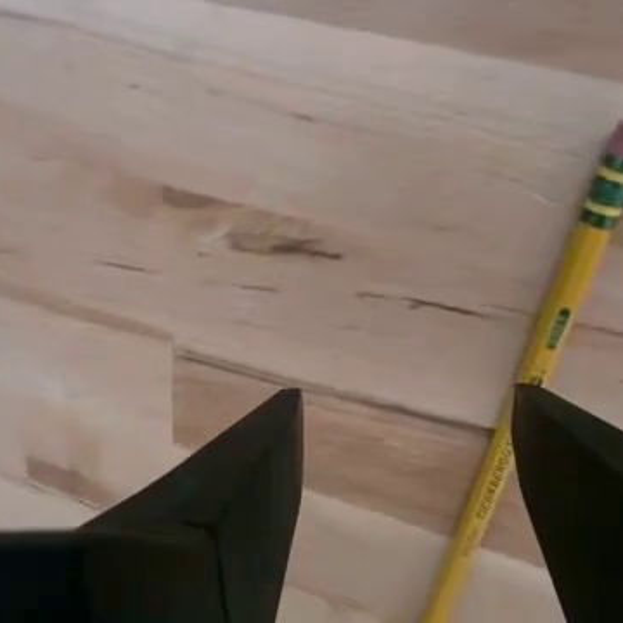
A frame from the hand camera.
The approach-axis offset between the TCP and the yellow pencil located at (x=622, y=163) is 19 mm.
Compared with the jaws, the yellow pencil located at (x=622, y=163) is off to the right.
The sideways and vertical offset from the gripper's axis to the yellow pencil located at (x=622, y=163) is 43 mm to the right and 44 mm up.
